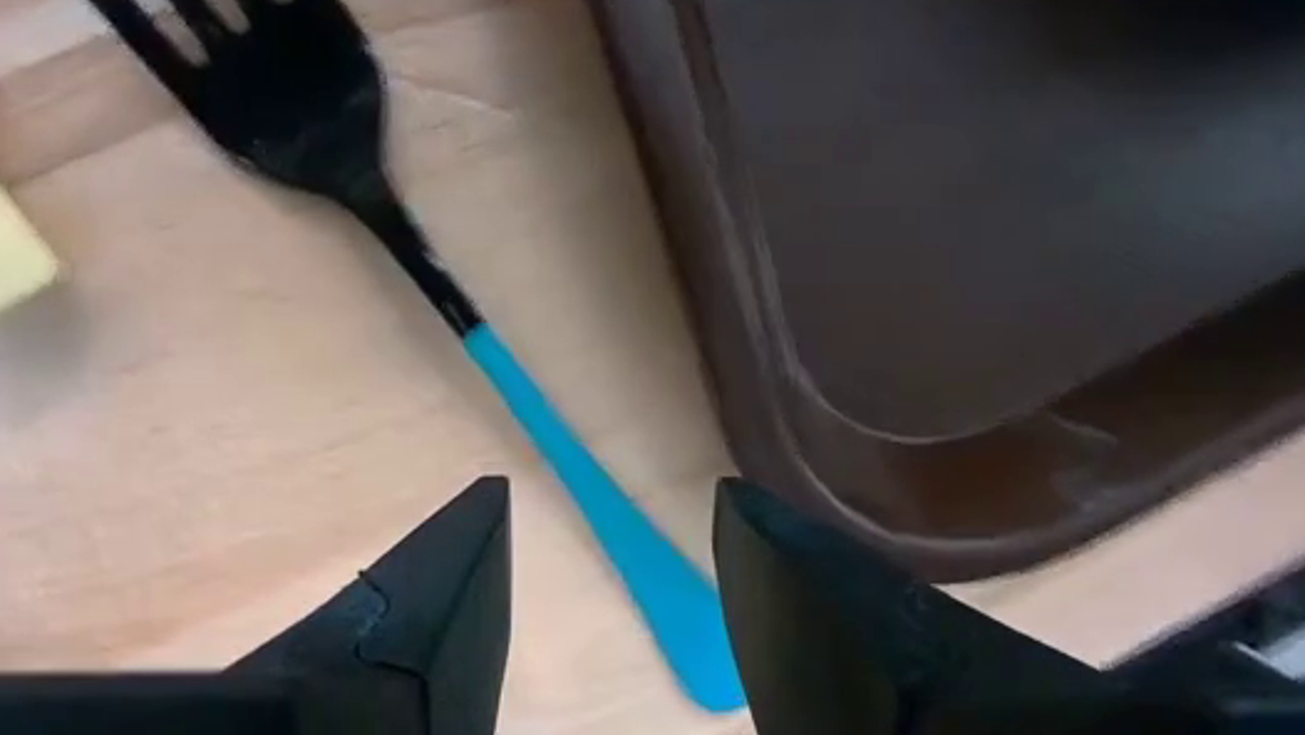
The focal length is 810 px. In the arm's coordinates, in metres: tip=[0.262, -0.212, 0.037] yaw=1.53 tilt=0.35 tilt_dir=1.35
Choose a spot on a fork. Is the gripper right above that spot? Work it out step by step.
Fork: pixel (281, 88)
Where the gripper would land: (537, 408)
Error right in the image ≈ -0.036 m
Error up in the image ≈ 0.055 m
Image right, in the arm's axes = (cos(yaw), sin(yaw)) = (cos(1.53), sin(1.53)) = (0.041, 0.999)
Image up, in the arm's axes = (-sin(yaw), cos(yaw)) = (-0.999, 0.041)
Move = error right * image right + error up * image up = -0.036 * (0.041, 0.999) + 0.055 * (-0.999, 0.041) = (-0.056, -0.034) m
Goal = tip + move = (0.262, -0.212) + (-0.056, -0.034) = (0.206, -0.246) m
Distance to move = sqrt((-0.056)^2 + (-0.034)^2) = 0.066 m
Lined up (within 0.02 m)? 0.066 >= 0.02, so no
